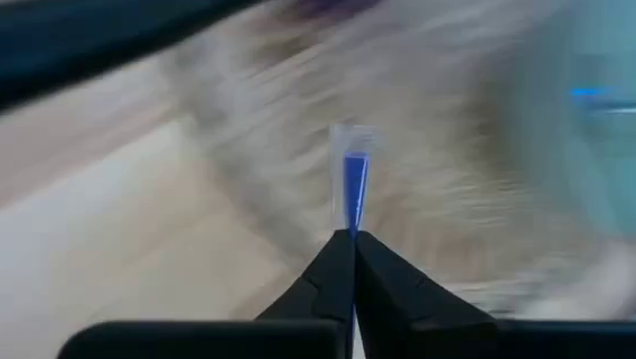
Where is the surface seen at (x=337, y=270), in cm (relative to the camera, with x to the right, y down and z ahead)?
(0.4, 2.0, 7.7)

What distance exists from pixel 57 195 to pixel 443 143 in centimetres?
19.3

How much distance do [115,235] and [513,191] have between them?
237 mm

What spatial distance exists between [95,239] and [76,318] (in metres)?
0.033

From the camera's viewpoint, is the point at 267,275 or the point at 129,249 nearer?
the point at 129,249

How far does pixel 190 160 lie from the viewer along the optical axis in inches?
6.37

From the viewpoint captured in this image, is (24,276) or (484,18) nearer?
(24,276)

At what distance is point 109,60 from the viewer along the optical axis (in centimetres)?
14.6

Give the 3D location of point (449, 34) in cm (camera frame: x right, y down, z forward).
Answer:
(7.7, -8.5, 21.3)

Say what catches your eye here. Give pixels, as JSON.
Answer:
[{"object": "thin blue-purple straw", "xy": [352, 189]}]

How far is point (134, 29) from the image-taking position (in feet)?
0.489

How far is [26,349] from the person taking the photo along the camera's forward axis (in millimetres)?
140

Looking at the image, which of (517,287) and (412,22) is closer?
(412,22)

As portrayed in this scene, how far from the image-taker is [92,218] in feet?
0.484

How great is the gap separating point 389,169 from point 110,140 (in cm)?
13.4

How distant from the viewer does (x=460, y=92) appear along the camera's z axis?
21.9 cm

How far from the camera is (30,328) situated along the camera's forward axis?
14.1 cm

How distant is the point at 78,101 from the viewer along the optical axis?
0.470 ft
